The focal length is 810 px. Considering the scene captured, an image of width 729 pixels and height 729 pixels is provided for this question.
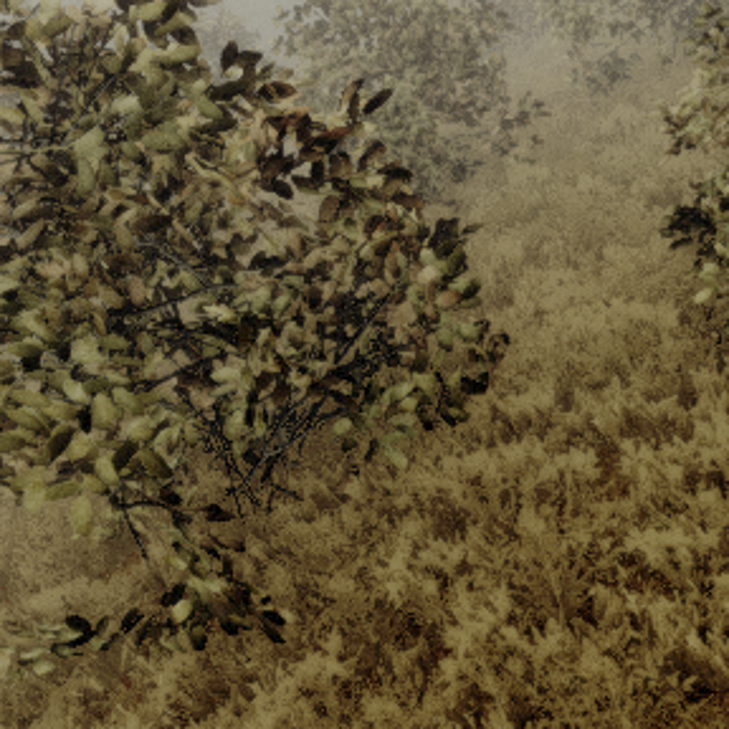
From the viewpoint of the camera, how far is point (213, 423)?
5.64m

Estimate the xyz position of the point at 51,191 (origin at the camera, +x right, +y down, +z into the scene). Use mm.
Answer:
(-1410, -826, 4191)

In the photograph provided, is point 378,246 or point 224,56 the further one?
point 378,246

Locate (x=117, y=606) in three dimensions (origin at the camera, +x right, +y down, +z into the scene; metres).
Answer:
(-1.55, 1.59, 5.87)

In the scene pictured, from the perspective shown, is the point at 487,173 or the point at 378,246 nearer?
the point at 378,246

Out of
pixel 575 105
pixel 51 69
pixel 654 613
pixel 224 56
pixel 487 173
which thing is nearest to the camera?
pixel 654 613

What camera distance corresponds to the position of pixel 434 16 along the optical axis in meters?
10.6

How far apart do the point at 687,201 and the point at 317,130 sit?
4.62 meters

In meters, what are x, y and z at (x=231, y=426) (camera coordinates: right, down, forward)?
(-0.65, 0.32, 4.57)

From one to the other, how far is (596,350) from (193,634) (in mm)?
3159

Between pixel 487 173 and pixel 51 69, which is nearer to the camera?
pixel 51 69

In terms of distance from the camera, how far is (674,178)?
7815 mm

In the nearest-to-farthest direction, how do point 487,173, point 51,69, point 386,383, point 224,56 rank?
point 224,56, point 51,69, point 386,383, point 487,173

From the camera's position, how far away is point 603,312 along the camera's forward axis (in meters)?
5.68

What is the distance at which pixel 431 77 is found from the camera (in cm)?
1068

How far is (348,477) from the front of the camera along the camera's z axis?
6.16 metres

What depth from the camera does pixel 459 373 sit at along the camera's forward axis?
4813 millimetres

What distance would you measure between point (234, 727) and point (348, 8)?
861cm

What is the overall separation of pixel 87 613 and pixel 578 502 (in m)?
3.55

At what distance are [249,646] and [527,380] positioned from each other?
254 centimetres

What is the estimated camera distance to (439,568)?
4.45 metres

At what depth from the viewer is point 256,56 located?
3965 millimetres

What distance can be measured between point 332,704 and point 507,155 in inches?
342
